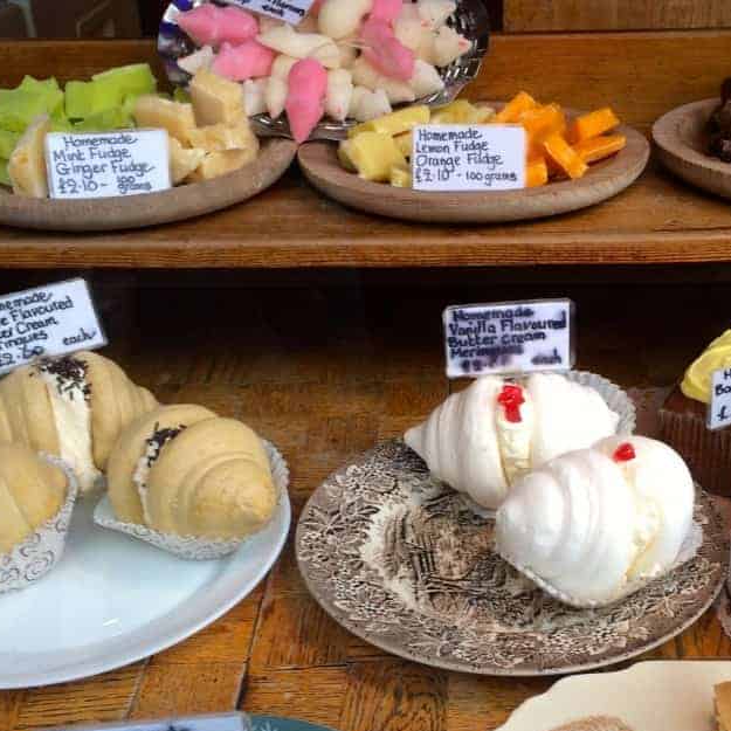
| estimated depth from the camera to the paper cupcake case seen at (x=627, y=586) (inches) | 30.1 |
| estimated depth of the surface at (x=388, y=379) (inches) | 40.7 |
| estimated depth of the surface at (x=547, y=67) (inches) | 40.4 |
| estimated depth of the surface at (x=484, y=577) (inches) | 31.9 |
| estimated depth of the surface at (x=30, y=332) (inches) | 34.3 |
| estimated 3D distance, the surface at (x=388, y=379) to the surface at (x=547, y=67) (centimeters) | 23.8 |
